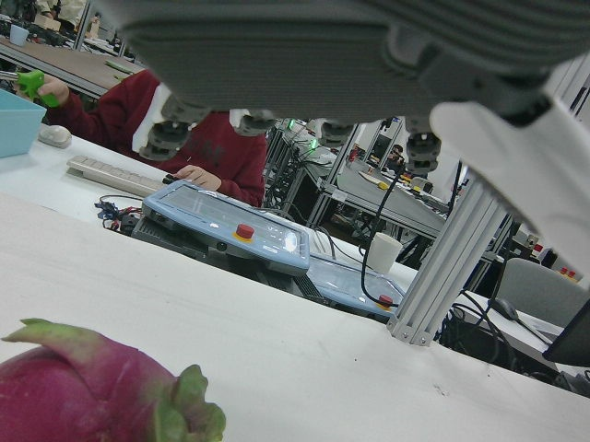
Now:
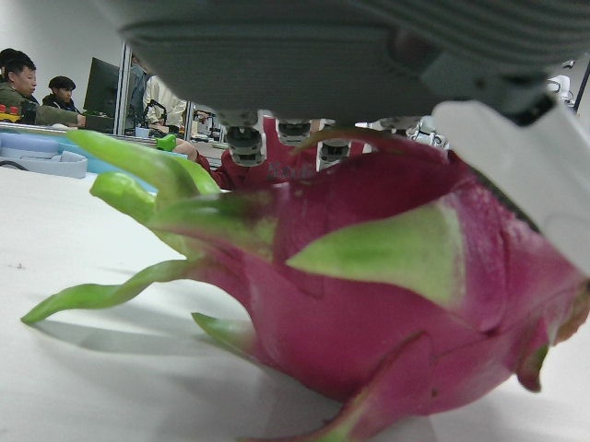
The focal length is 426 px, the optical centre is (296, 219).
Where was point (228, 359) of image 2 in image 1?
out of view
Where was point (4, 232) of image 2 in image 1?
out of view
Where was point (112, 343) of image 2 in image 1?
out of view
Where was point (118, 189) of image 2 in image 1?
out of view
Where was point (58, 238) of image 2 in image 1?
out of view
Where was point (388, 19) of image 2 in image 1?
on the gripper
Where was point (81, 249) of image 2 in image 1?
out of view
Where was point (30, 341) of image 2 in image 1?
out of view
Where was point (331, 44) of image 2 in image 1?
on the gripper
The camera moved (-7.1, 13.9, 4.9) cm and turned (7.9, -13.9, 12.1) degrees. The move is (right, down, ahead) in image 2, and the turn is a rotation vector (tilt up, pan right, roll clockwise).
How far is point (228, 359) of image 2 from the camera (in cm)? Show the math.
In image 1: out of view, so can't triangulate
Depth ≈ 18.9 cm
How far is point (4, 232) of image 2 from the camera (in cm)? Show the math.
In image 1: out of view, so can't triangulate
Depth ≈ 30.9 cm
